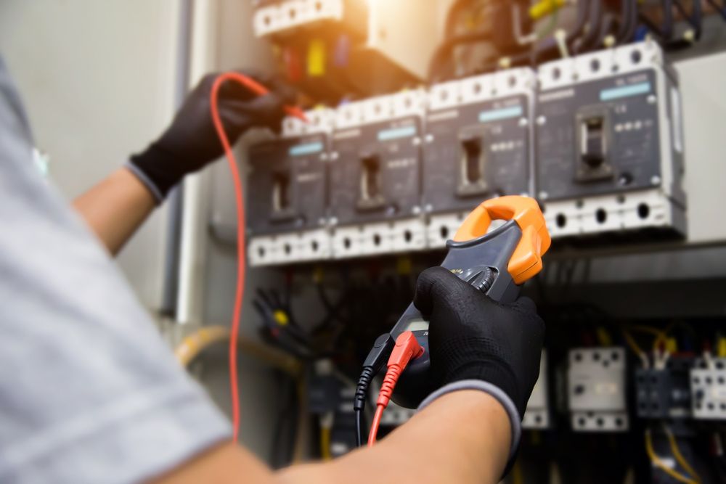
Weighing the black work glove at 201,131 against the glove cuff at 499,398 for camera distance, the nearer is the glove cuff.
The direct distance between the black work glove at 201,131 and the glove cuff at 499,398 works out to 0.7m.
